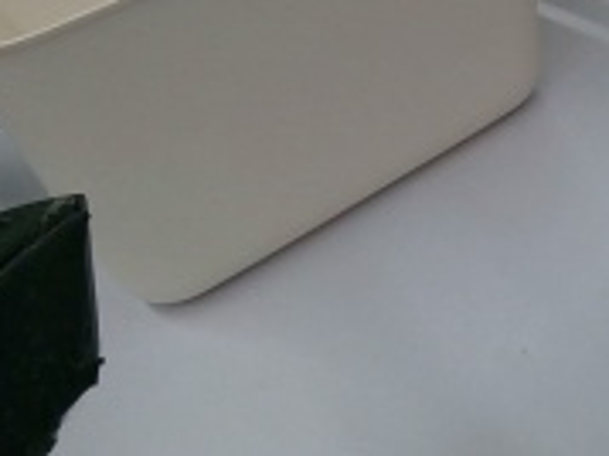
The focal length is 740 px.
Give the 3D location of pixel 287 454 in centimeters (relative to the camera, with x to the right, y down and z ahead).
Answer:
(-0.5, 8.2, 28.0)

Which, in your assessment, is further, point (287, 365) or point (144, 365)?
point (144, 365)

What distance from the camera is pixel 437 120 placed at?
1.132ft

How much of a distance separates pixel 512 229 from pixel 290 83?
11.7 centimetres

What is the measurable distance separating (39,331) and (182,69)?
204 mm

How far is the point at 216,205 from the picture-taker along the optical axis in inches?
12.39

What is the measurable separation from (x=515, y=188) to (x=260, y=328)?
0.435ft

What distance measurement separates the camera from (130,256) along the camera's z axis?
1.043 feet

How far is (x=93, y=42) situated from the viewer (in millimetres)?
254

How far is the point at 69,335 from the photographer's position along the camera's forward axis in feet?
0.288

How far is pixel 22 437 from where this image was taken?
0.081m

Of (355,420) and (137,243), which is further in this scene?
(137,243)

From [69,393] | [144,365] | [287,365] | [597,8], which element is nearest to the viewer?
[69,393]

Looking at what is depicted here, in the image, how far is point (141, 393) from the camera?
322 millimetres

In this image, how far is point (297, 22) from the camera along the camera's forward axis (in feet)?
0.925

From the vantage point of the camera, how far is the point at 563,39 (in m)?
0.415

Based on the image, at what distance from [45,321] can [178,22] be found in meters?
0.198

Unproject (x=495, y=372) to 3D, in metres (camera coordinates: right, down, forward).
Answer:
(0.071, 0.054, 0.275)

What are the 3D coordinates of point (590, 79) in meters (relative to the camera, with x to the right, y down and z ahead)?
(0.153, -0.079, 0.379)

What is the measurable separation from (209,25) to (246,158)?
0.200ft

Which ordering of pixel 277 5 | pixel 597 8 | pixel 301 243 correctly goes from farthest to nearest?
pixel 597 8
pixel 301 243
pixel 277 5

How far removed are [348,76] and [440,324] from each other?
109mm
